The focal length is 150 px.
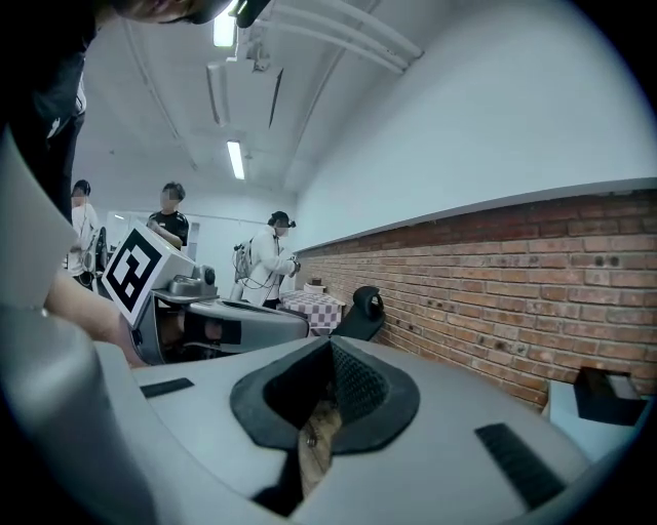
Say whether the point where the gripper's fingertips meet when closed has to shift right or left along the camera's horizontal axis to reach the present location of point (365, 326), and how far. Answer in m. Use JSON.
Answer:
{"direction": "right", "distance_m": 0.209}

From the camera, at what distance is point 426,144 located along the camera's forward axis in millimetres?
668

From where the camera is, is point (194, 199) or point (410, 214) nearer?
point (410, 214)

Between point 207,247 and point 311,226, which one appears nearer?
point 311,226

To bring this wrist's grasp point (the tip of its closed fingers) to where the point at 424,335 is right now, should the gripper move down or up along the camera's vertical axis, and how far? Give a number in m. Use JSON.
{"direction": "down", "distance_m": 0.379}

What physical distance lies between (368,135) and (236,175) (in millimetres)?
2941

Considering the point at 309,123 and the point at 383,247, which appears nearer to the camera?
the point at 383,247

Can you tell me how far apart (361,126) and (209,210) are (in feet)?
13.138

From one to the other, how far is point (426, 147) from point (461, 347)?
3.513ft

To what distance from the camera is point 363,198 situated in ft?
4.019

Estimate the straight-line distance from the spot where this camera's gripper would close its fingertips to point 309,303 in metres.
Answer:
1.430

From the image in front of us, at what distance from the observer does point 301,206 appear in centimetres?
348.3

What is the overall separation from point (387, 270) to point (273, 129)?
105.77 inches

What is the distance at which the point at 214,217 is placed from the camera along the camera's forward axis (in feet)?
11.055

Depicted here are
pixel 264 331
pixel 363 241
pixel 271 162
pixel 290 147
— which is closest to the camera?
pixel 264 331

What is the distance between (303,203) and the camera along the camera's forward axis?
332.1 centimetres

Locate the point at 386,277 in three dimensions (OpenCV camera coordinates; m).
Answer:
(0.415, 0.122, 1.108)

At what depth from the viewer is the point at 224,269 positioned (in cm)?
344.3

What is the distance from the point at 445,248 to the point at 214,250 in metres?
4.446

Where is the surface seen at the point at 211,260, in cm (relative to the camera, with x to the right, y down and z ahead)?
(-299.2, -0.2, 334.8)

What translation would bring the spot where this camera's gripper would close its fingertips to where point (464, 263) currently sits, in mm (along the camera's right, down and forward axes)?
(657, -43, 508)

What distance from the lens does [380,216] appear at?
102.9cm

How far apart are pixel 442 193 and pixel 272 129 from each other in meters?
2.672

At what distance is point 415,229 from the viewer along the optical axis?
905 millimetres

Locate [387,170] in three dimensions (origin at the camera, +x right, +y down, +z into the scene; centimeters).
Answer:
(40.4, -64.3, 97.2)

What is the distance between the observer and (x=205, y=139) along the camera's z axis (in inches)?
78.94

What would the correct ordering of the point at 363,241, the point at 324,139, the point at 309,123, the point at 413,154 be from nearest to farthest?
the point at 413,154 → the point at 363,241 → the point at 309,123 → the point at 324,139
